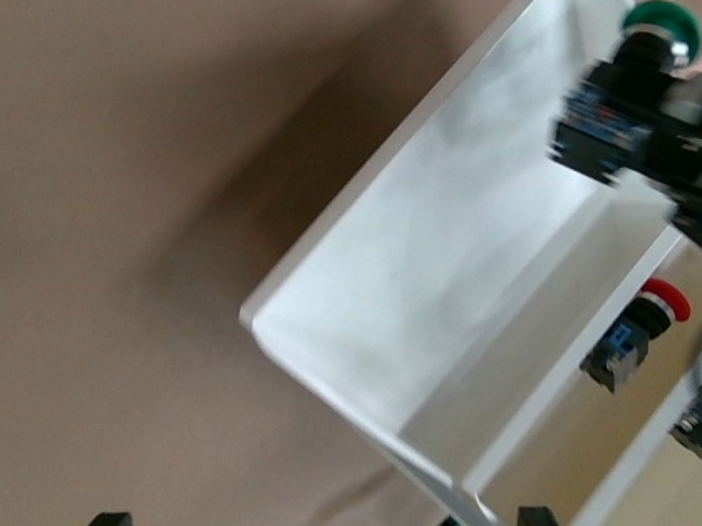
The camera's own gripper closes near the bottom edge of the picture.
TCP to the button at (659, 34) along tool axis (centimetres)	16.1
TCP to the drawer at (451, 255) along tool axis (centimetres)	24.3
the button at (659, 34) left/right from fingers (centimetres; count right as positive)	14.9
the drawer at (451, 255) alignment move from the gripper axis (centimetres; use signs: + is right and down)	[6.0, -5.5]
